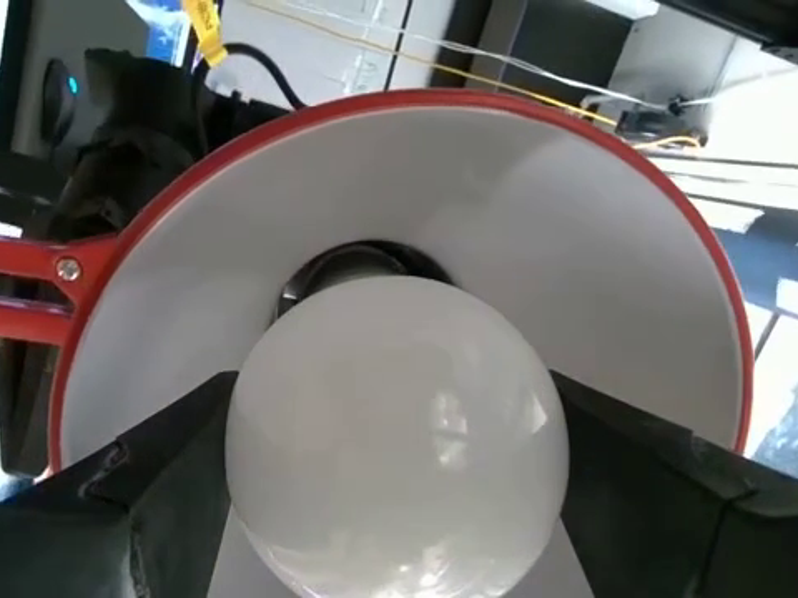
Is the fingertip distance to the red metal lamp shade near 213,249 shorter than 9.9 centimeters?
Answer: Yes
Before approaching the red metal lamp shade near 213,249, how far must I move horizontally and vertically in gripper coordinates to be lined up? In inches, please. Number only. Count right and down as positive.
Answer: (-1.5, -0.9)
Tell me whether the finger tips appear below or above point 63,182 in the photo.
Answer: Below
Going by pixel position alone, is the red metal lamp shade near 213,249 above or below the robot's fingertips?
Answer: Above
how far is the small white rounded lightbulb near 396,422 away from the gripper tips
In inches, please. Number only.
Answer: 1.1
